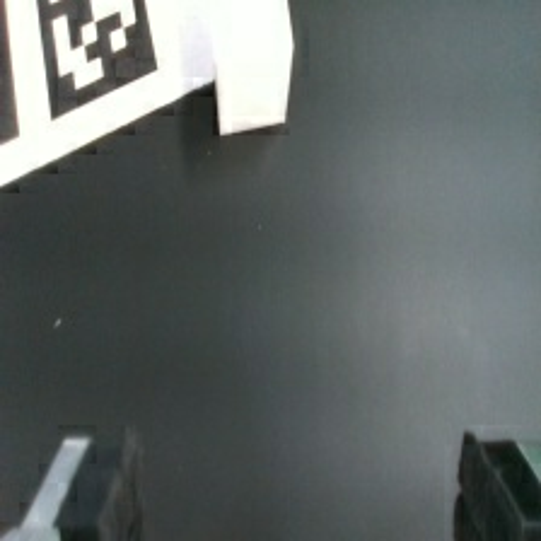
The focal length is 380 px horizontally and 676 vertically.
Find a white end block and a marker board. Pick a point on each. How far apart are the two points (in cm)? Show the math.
White end block: pixel (254, 85), depth ~ 15.6 cm
Marker board: pixel (73, 73), depth ~ 17.4 cm
Difference in the image plane ~ 8.3 cm
Depth difference = 17.4 - 15.6 = 1.8 cm
Distance = sqrt(difference in the image plane**2 + depth difference**2) = sqrt(8.3**2 + 1.8**2) = 8.5 cm
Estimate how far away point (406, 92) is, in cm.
18.3
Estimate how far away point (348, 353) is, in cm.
15.5
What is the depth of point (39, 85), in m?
0.17
